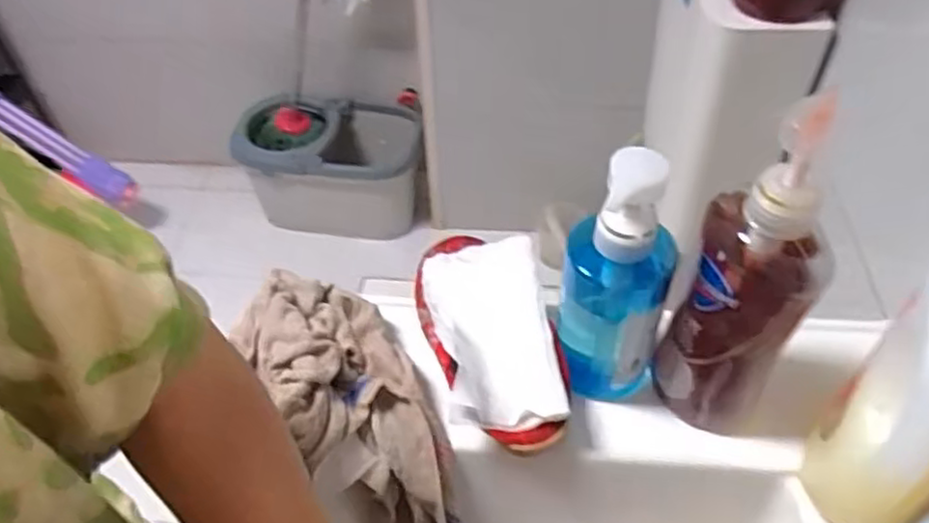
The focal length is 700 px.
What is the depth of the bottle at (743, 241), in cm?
41.3
